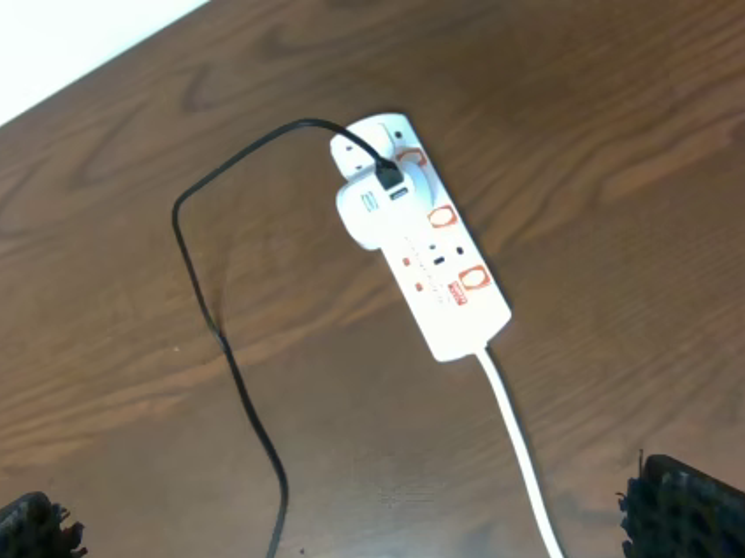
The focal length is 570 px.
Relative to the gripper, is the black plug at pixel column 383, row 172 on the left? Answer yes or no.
no
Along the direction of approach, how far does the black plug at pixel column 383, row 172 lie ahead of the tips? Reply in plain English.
The forward offset of the black plug at pixel column 383, row 172 from the gripper's fingertips along the approach axis is 13.7 inches.
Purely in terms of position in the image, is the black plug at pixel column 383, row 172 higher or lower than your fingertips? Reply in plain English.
The black plug at pixel column 383, row 172 is higher in the image.
